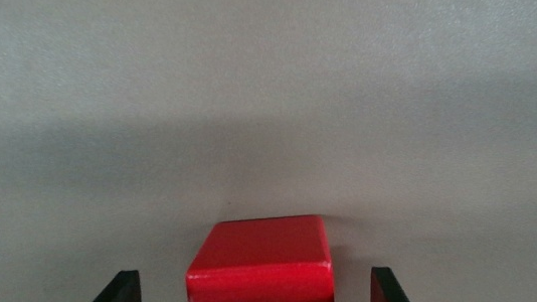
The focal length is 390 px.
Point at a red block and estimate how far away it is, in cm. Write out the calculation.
Pixel: (260, 275)
Edges: (189, 298), (332, 290)
Size in the image = √((332 - 189)² + (298 - 290)²) = 143 px
Real size ≈ 4.9 cm
Depth = focal length × real size / size in the image = 390 × 4.9 / 143 = 13.4 cm
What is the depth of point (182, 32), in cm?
16.6
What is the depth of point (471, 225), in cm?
17.3
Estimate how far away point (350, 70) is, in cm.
16.7
